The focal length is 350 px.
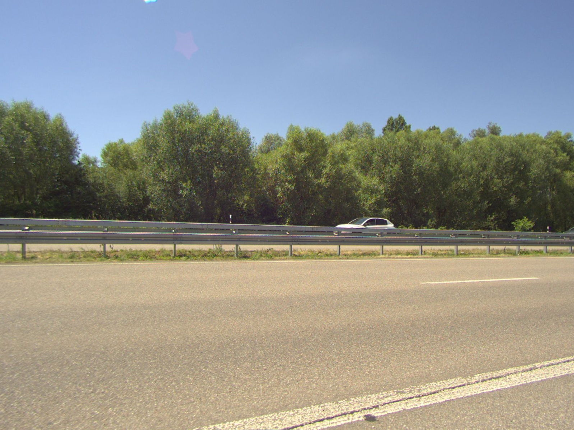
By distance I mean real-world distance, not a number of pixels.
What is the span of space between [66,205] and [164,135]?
375 inches

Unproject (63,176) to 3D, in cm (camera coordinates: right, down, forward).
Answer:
(-1723, -283, 2628)

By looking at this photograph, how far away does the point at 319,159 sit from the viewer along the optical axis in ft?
100

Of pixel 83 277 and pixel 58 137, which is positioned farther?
pixel 58 137

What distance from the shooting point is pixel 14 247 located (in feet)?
32.0

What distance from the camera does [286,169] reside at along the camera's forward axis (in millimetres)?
31156

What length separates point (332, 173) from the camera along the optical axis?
30.7 metres

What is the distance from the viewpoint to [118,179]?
2993 centimetres

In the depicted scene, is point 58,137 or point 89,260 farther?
point 58,137

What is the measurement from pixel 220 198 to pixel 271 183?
7.46 metres

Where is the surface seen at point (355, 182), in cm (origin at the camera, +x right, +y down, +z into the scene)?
(711, -321, 3729)

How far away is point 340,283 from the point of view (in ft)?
23.5

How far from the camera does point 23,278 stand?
6233mm

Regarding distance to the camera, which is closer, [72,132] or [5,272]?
[5,272]

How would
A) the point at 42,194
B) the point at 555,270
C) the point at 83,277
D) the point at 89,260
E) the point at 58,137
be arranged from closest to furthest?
the point at 83,277 → the point at 89,260 → the point at 555,270 → the point at 58,137 → the point at 42,194

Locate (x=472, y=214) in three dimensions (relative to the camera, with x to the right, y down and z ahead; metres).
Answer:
(21.10, 0.00, 41.72)

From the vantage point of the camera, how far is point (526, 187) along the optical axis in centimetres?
4522

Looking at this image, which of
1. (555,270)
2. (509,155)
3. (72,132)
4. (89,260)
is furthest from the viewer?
(509,155)

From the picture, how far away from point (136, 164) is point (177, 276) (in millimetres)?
30409

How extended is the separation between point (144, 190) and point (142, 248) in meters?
20.5

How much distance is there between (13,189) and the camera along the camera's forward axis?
2496 centimetres

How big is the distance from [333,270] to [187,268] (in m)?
3.56

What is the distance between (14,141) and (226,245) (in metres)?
20.7
